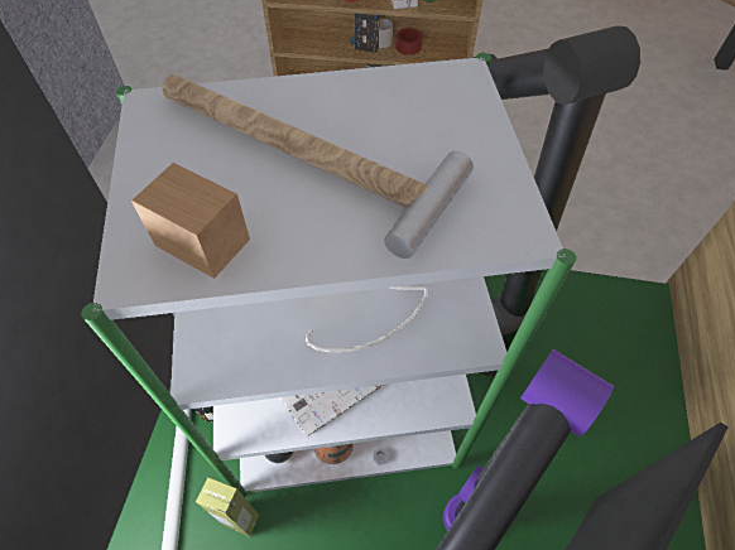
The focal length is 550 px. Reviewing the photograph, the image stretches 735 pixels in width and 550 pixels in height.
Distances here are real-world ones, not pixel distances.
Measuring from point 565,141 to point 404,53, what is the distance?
173.2 centimetres

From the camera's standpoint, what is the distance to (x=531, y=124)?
262.1cm

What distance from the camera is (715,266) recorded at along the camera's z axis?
40.42 inches

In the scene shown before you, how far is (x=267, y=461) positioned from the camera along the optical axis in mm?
964

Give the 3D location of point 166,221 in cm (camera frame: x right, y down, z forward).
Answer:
(-15.0, -4.0, 40.7)

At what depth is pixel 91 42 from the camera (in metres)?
2.361

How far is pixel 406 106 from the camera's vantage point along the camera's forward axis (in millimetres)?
561

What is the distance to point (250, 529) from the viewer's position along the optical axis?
898 millimetres

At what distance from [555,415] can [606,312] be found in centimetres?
75.9

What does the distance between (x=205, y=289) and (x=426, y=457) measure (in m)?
0.661

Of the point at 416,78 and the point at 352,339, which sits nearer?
the point at 416,78

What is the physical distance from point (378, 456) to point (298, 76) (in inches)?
26.09

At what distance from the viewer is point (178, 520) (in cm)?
90.4

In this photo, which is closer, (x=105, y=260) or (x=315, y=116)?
(x=105, y=260)

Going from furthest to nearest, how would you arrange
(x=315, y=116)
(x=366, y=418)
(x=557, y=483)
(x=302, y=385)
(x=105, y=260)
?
(x=557, y=483) → (x=366, y=418) → (x=302, y=385) → (x=315, y=116) → (x=105, y=260)

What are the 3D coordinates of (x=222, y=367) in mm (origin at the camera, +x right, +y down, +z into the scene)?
(-165, 106, 621)

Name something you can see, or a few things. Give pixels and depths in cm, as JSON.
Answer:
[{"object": "box", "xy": [227, 506], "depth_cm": 75.1}, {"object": "block", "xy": [192, 218], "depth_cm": 40.4}, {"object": "hammer", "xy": [339, 163], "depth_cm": 48.6}]

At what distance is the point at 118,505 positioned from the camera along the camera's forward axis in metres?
1.582
